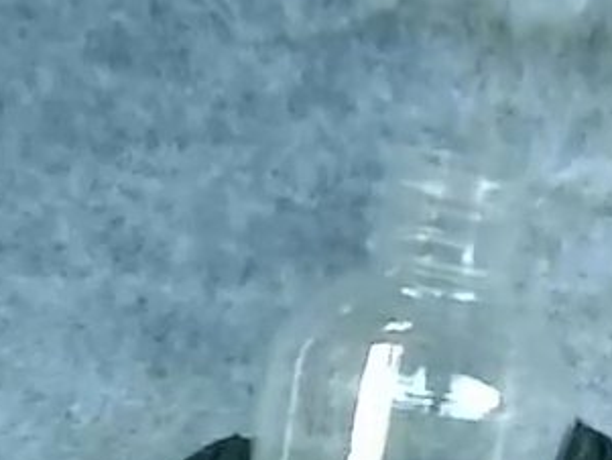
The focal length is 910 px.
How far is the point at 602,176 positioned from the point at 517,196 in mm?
12

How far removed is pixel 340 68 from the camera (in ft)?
0.411

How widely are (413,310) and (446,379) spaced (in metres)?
0.011

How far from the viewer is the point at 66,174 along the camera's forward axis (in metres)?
0.132

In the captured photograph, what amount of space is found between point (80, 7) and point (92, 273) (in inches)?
1.44

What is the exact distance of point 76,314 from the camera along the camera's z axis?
0.137 metres

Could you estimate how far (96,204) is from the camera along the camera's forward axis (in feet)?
0.435

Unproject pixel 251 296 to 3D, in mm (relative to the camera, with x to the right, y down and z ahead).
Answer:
(-8, 10, 135)

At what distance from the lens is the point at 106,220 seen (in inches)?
5.24

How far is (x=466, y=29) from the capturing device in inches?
4.83

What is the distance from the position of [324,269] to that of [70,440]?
48 mm

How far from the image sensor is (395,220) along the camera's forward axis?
12.9 centimetres

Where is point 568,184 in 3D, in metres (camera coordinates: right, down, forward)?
(0.037, -0.007, 0.127)

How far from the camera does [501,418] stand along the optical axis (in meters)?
0.127
